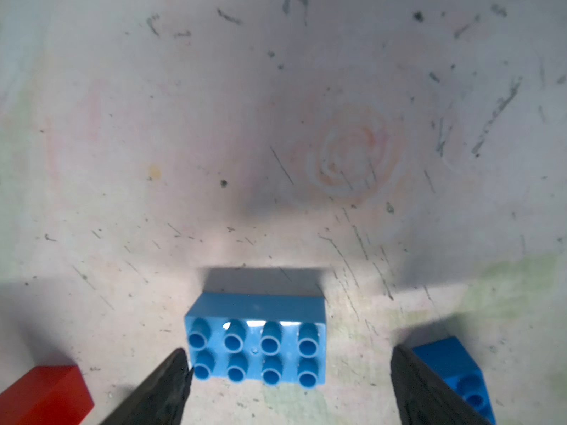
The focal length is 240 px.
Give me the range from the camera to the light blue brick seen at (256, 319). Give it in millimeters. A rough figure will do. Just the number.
103
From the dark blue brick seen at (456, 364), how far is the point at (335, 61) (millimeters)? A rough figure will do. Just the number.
132
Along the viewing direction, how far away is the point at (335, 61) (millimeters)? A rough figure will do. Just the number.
97
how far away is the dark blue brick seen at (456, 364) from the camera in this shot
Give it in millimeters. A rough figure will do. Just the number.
104
